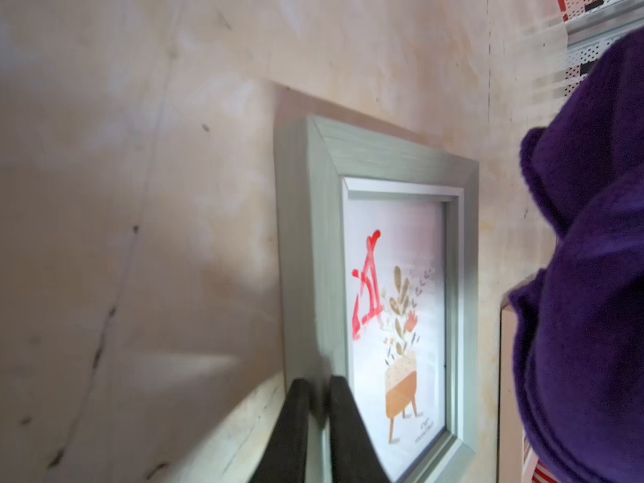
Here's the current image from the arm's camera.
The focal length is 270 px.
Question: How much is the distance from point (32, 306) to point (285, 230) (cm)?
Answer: Approx. 6.7 centimeters.

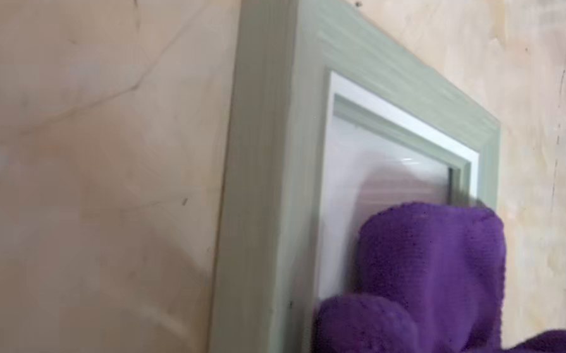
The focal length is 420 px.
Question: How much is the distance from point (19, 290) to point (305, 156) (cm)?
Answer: Approx. 6.5 centimeters.

